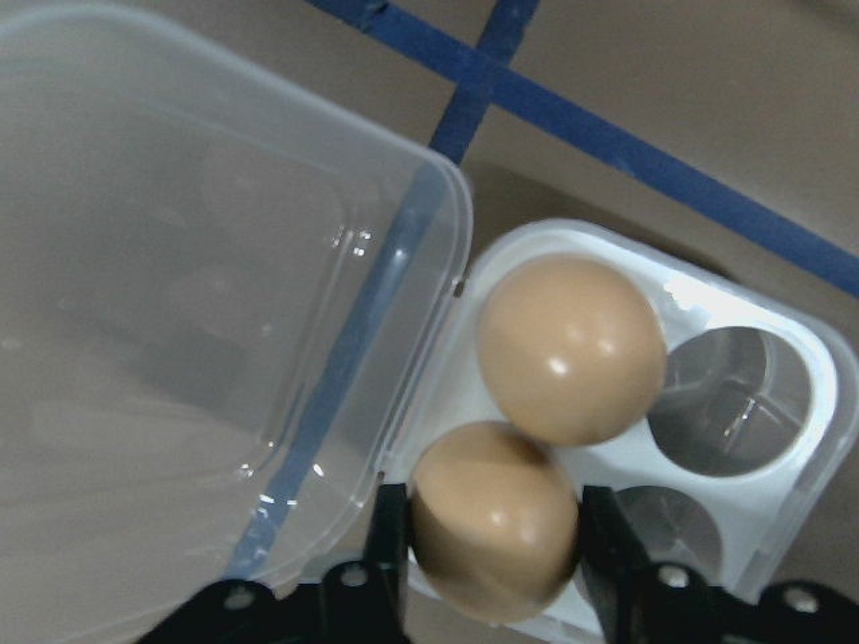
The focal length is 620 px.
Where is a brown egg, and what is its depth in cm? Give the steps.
Location: (493, 502)
Opposite edges: (412, 522), (577, 522)
Size in the image = 577 - 412 = 165 px
True size ≈ 3.8 cm
Distance from the camera = focal length × true size / size in the image = 620 × 3.8 / 165 = 14.3 cm
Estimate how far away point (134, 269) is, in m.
0.177
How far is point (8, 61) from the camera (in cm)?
16.6
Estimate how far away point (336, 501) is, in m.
0.195
